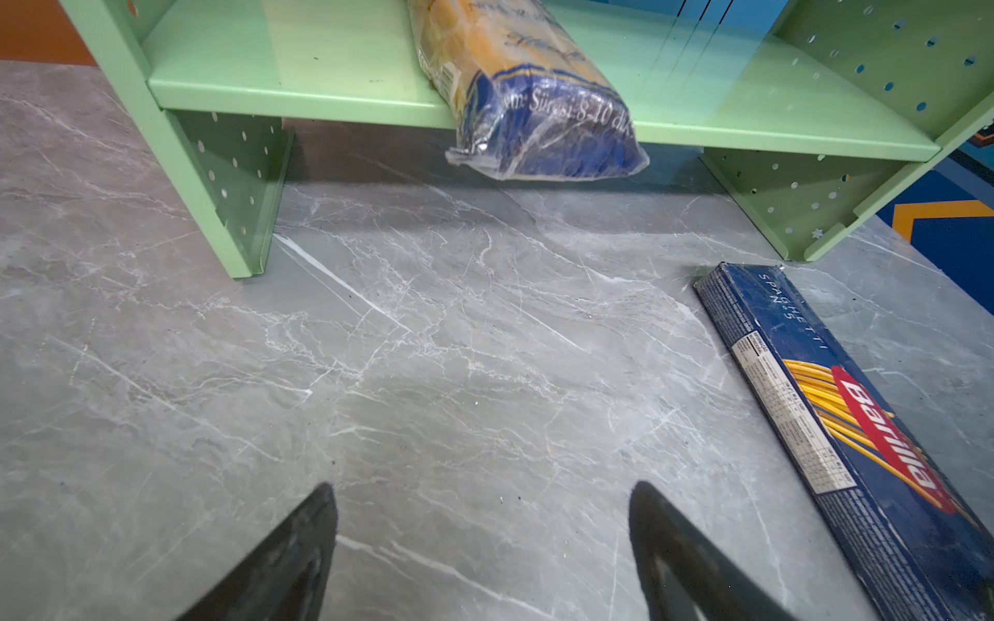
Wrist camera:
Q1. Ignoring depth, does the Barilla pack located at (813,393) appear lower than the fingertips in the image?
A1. no

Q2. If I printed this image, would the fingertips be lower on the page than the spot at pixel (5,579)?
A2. no

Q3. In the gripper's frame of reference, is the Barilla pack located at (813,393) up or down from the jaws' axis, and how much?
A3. down: 2.4 inches

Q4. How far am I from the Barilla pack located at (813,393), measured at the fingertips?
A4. around 9.9 inches

